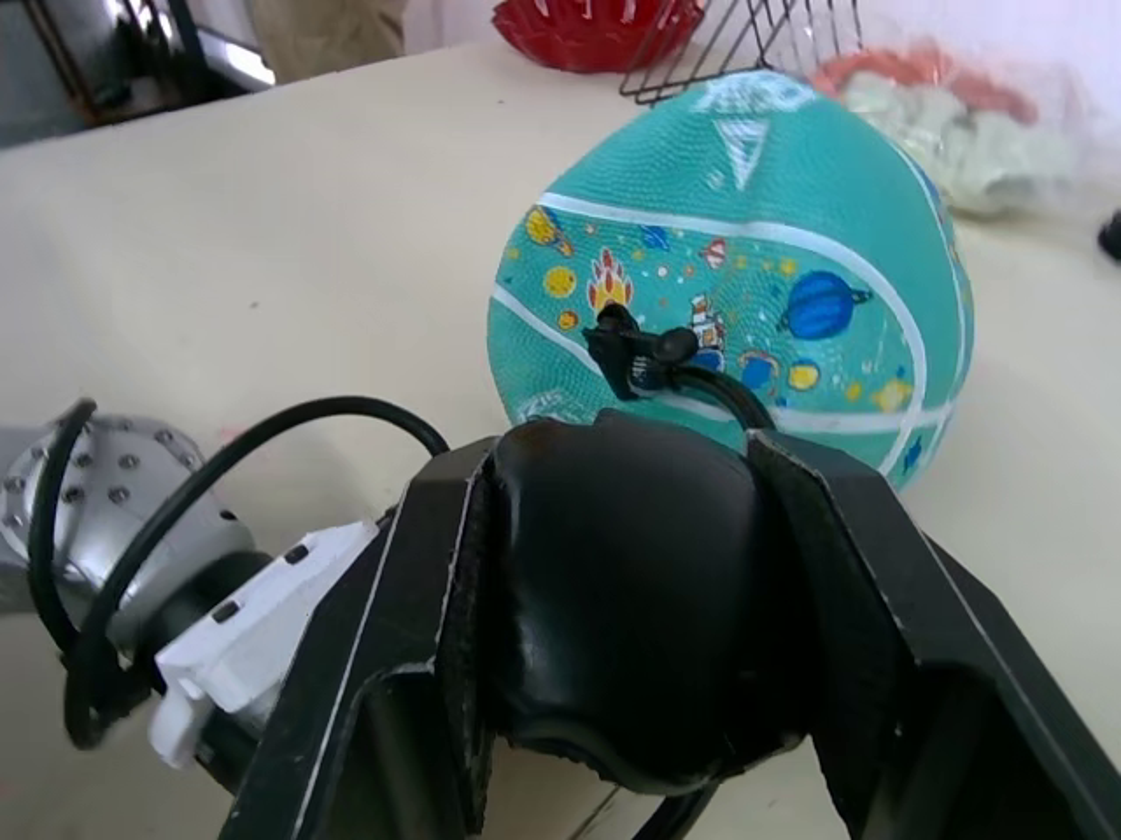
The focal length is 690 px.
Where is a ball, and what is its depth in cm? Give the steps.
Location: (748, 217)
Endpoints: (519, 225), (970, 302)
Span in the image = sqrt((970 - 519)^2 + (302 - 225)^2) = 458 px
Real span: about 16.3 cm
Distance from the camera = focal length * real span / span in the image = 690 * 16.3 / 458 = 24.6 cm
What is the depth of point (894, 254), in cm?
19.8
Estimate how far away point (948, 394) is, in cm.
21.3
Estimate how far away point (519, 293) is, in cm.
27.3
